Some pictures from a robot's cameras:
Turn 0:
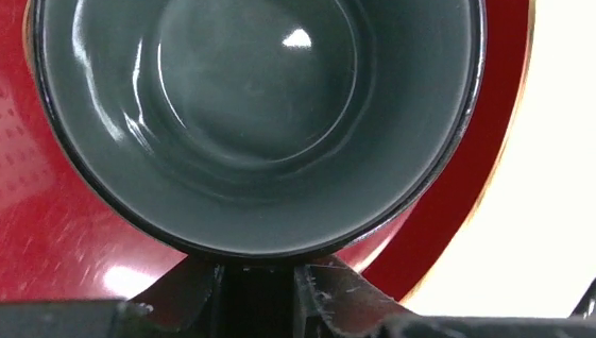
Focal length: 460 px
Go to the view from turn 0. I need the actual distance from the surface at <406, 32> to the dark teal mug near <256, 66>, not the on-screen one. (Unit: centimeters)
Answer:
4.2cm.
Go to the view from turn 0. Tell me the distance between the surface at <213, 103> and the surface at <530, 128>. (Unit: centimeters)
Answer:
15.1cm.
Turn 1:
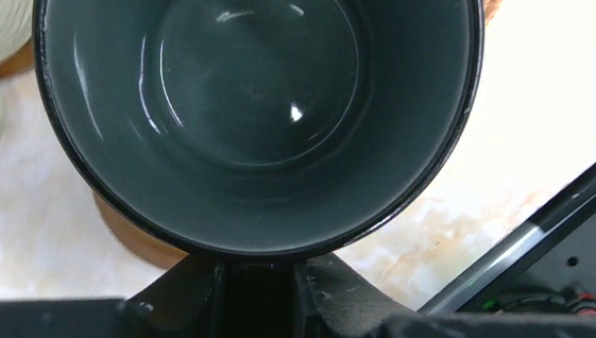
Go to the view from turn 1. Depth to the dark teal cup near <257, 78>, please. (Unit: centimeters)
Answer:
13.0cm.
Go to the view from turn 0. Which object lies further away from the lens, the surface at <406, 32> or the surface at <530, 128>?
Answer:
The surface at <530, 128>.
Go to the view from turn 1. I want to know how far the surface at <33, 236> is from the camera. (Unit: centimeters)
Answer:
25.0cm.
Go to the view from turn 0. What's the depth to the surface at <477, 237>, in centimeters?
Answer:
21.9cm.
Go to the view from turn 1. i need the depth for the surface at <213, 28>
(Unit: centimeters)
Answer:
12.6cm.
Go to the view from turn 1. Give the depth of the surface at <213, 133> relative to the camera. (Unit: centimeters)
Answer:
13.1cm.
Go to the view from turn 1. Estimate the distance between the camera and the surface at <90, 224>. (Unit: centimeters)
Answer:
25.1cm.
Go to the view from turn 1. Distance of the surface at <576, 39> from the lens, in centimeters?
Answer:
24.6cm.
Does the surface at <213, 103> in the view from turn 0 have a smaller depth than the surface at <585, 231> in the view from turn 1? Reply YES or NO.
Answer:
YES.
